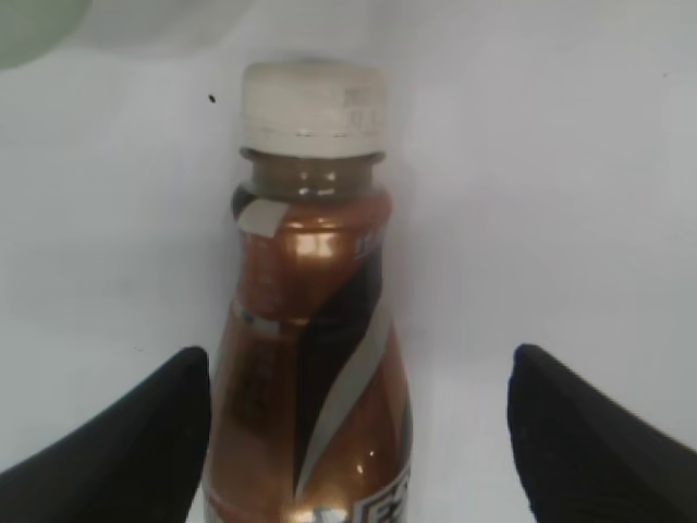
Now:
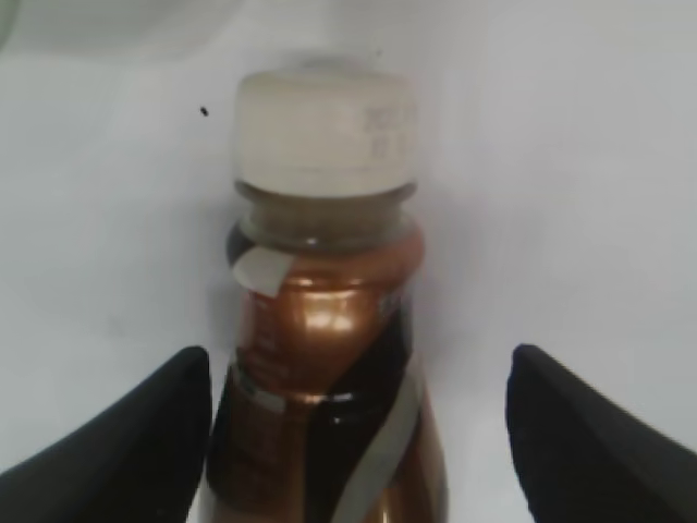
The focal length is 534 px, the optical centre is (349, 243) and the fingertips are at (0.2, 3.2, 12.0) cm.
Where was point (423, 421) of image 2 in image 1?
[389, 349]
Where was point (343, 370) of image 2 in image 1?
[326, 297]
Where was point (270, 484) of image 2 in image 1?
[267, 396]
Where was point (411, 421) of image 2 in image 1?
[380, 349]
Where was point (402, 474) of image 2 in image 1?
[372, 389]
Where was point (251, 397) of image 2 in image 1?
[250, 325]
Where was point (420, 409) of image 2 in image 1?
[388, 343]
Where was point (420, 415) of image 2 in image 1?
[388, 348]
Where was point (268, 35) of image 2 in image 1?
[268, 36]
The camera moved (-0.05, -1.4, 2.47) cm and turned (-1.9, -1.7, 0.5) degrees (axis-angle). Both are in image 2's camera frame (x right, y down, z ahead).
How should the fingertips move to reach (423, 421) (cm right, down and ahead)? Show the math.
Same point in image 1: (389, 349)
Lens distortion: small
With the camera's turn undone = (389, 349) rotated by (1.9, 1.7, -0.5) degrees = (406, 331)
Disparity in y = 331 - 421 = -90 px
Pixels from centre = 331 - 243 = 88 px
Depth = (focal length * move down - pixels from centre * move ahead) / disparity = (534 * (-1.4) - 88 * 2.47) / (-90) = (-747.6 - 217.36) / (-90) = -964.96 / (-90) = 10.7 cm
Right of the camera = (x - centre x) * depth / focal length = (423 - 349) * 10.7 / 534 = 1.5 cm
Down from the camera = (y - centre y) * depth / focal length = (421 - 243) * 10.7 / 534 = 3.6 cm
Offset = (right, down, depth) - fingertips = (1.5, 3.6, 10.7) - (0.2, 3.2, 12.0) = (1.3, 0.4, -1.3) cm
Would the fingertips close on that exact spot? yes
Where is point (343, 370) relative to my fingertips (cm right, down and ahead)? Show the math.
Same point in image 1: (326, 297)
Lens distortion: small
With the camera's turn undone = (326, 297) rotated by (1.9, 1.7, -0.5) degrees = (342, 279)
Disparity in y = 279 - 370 = -91 px
Pixels from centre = 279 - 243 = 36 px
Depth = (focal length * move down - pixels from centre * move ahead) / disparity = (534 * (-1.4) - 36 * 2.47) / (-91) = (-747.6 - 88.92) / (-91) = -836.52 / (-91) = 9.2 cm
Right of the camera = (x - centre x) * depth / focal length = (343 - 349) * 9.2 / 534 = -0.1 cm
Down from the camera = (y - centre y) * depth / focal length = (370 - 243) * 9.2 / 534 = 2.2 cm
Offset = (right, down, depth) - fingertips = (-0.1, 2.2, 9.2) - (0.2, 3.2, 12.0) = (-0.3, -1.0, -2.8) cm
Would the fingertips close on that exact spot? no
